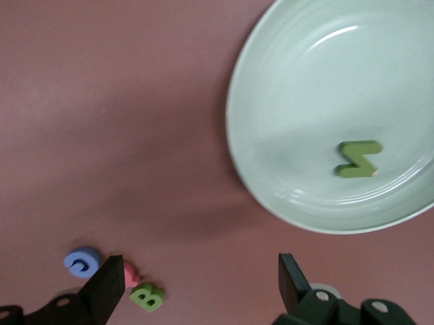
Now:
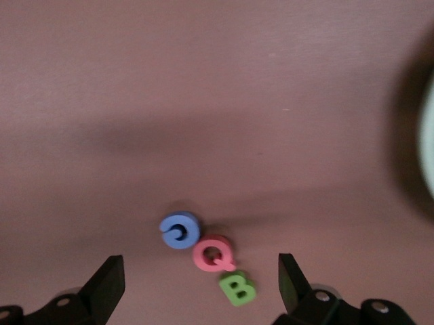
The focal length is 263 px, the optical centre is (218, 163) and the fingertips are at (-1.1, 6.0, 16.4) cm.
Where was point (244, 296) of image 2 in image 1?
[154, 303]
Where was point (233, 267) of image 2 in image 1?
[136, 283]
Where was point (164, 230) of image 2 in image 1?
[69, 265]
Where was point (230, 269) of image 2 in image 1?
[134, 285]
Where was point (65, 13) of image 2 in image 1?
out of view
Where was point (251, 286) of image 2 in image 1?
[156, 295]
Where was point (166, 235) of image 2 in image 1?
[72, 269]
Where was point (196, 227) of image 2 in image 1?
[94, 258]
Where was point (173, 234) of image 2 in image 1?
[77, 267]
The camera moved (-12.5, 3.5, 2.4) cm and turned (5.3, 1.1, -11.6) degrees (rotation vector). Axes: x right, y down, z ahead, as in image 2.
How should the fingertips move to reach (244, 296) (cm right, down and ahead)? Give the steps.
Match in image 1: (154, 303)
Lens distortion: small
Without the rotation = (154, 303) rotated by (-5.3, -1.1, 11.6) degrees = (114, 319)
Shift in x = 114 - 244 = -130 px
Pixels from centre = 114 - 218 = -104 px
Depth = (focal length · move right - pixels from centre · move ahead) / shift = (263 · (-12.5) - (-104) · 2.4) / (-130) = (-3287.5 - (-249.6)) / (-130) = -3037.9 / (-130) = 23.4 cm
Right of the camera = (x - centre x) · depth / focal length = (244 - 218) · 23.4 / 263 = 2.3 cm
Down from the camera = (y - centre y) · depth / focal length = (296 - 163) · 23.4 / 263 = 11.8 cm
From the fingertips = (right, down, depth) - fingertips = (2.3, 11.8, 23.4) - (-1.1, 6.0, 16.4) = (3.4, 5.8, 7.0) cm
Would the fingertips close on that exact spot? no
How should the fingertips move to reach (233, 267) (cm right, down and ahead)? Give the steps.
Match in image 1: (136, 283)
Lens distortion: small
Without the rotation = (136, 283) rotated by (-5.3, -1.1, 11.6) degrees = (100, 294)
Shift in x = 100 - 233 = -133 px
Pixels from centre = 100 - 218 = -118 px
Depth = (focal length · move right - pixels from centre · move ahead) / shift = (263 · (-12.5) - (-118) · 2.4) / (-133) = (-3287.5 - (-283.2)) / (-133) = -3004.3 / (-133) = 22.6 cm
Right of the camera = (x - centre x) · depth / focal length = (233 - 218) · 22.6 / 263 = 1.3 cm
Down from the camera = (y - centre y) · depth / focal length = (267 - 163) · 22.6 / 263 = 8.9 cm
From the fingertips = (right, down, depth) - fingertips = (1.3, 8.9, 22.6) - (-1.1, 6.0, 16.4) = (2.4, 2.9, 6.2) cm
Would the fingertips close on that exact spot? no
